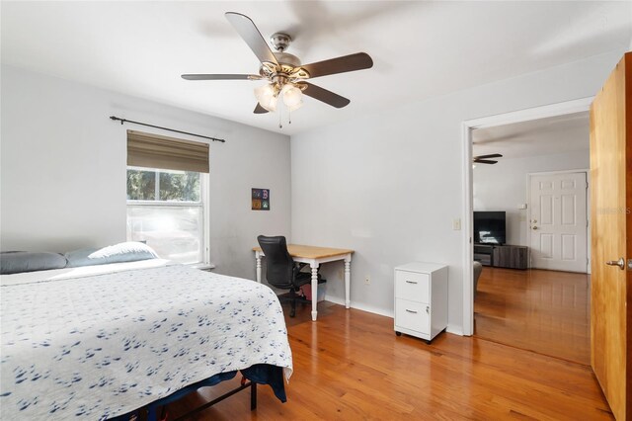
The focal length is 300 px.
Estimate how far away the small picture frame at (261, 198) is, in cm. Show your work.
Edges: (260, 188), (260, 210)
True span ≈ 32.5 cm
Apparent span = 210 − 188 = 22 px
Depth = focal length × true span / apparent span = 300 × 32.5 / 22 = 443.2 cm
